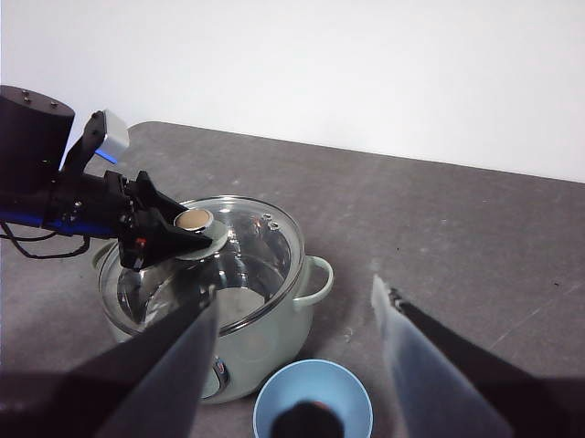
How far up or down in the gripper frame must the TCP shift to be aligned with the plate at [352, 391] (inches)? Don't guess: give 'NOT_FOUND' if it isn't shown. down 10.3 inches
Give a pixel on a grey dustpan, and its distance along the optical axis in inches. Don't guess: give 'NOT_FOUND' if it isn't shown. NOT_FOUND
